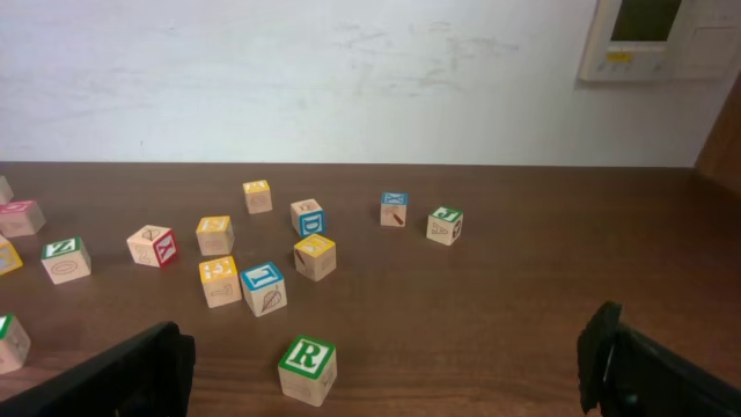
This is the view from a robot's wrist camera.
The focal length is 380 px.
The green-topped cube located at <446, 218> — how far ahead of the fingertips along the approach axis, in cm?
~30.7cm
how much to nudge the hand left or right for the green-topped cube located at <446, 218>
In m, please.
0.086m right
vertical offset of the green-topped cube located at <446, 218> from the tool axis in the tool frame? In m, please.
0.115m down
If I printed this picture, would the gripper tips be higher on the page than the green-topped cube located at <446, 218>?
no
